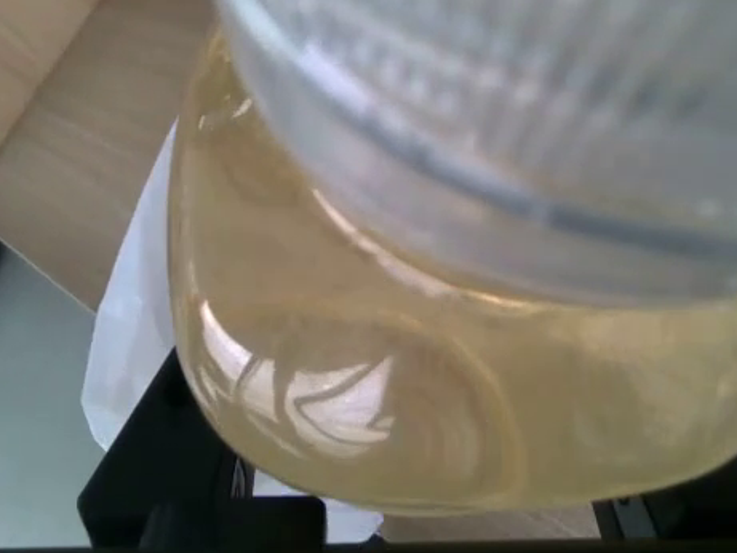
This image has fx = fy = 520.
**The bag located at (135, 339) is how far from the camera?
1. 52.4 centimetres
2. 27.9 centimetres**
2

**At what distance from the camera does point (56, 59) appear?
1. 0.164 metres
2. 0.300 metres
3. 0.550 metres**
3

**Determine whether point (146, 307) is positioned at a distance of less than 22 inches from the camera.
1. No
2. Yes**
2

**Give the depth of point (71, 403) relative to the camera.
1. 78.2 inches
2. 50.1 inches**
2

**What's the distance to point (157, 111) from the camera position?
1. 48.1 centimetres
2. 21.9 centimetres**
1

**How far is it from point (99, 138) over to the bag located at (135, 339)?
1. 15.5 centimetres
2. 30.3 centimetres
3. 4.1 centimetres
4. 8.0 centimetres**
2

